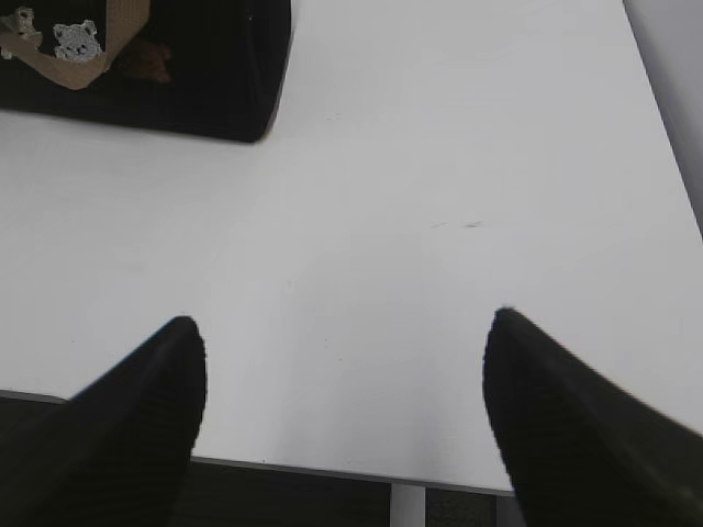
For this image, determine the depth of point (87, 269).
[A] 8.6 cm
[B] 34.6 cm
[C] 17.3 cm
[D] 4.3 cm

B

Not the pixel distance, the real one: how far is point (18, 132) from point (208, 279)?
[A] 9.2 cm
[B] 19.4 cm
[C] 41.0 cm

B

Depth-wise, point (208, 279) or point (18, 132): which comes first?
[A] point (18, 132)
[B] point (208, 279)

B

Give me the depth of point (658, 268).
[A] 37.6 cm
[B] 55.4 cm

A

I need the actual distance from point (435, 299) to point (629, 335), not the on-screen one.
[A] 12.6 cm
[B] 24.3 cm

A

Roughly how much farther back than point (265, 436) is point (629, 335)?
[A] 2.5 cm
[B] 4.8 cm

B

Compute the depth of point (435, 299) in camera coordinates.
[A] 35.2 cm
[B] 16.4 cm
[C] 162.3 cm
[D] 75.5 cm

A

